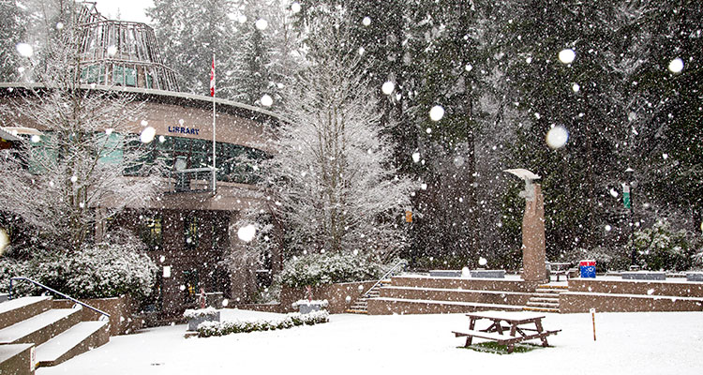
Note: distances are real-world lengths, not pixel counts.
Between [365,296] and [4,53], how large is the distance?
37043 mm

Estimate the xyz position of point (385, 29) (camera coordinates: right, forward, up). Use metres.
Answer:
(2.06, 32.41, 9.51)

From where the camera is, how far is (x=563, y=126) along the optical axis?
31078 millimetres

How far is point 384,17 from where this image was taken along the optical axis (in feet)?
106

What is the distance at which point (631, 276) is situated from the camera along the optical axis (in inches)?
684

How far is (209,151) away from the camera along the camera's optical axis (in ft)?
92.0

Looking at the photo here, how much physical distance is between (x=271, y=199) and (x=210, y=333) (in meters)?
12.2

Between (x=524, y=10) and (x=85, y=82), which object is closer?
(x=85, y=82)

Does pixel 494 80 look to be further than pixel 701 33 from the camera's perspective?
Yes

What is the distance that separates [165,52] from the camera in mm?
51906

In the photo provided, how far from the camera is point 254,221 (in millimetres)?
27484

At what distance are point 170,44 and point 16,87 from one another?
97.7ft

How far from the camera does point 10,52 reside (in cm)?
4272

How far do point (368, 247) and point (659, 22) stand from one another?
683 inches

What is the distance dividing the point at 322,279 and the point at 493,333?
11373 millimetres

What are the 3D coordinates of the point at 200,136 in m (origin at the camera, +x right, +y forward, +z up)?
(-7.75, 27.55, 2.62)

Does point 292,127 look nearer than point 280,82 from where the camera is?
Yes

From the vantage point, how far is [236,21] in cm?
5269

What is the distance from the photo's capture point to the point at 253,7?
50594 millimetres

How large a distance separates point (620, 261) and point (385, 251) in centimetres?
1111

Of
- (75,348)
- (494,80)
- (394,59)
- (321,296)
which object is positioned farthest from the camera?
(494,80)

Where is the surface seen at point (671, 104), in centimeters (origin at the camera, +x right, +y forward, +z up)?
(1595, 2681, 413)

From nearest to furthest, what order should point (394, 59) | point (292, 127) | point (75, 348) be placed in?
point (75, 348) → point (292, 127) → point (394, 59)
